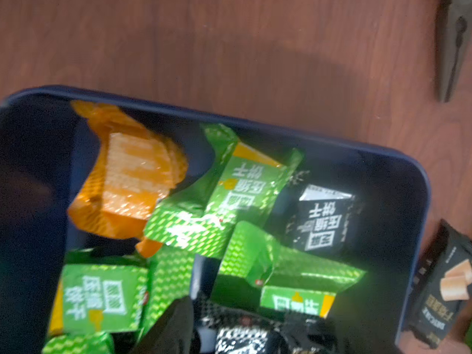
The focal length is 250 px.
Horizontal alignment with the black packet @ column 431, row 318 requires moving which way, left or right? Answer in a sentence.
Compared with the jaws, the black packet @ column 431, row 318 is off to the right.
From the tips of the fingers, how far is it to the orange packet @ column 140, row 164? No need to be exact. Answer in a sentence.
The distance from the fingertips to the orange packet @ column 140, row 164 is 91 millimetres.
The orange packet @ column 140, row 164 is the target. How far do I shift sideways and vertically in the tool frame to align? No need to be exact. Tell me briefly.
It's 67 millimetres left and 26 millimetres up.
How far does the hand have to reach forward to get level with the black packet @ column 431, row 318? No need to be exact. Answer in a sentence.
In the gripper's forward direction, the gap from the tips to the black packet @ column 431, row 318 measures 52 millimetres.
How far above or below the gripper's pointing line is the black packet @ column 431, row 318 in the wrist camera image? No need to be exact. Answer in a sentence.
In tool coordinates, the vertical delta from the gripper's pointing axis to the black packet @ column 431, row 318 is 90 millimetres down.
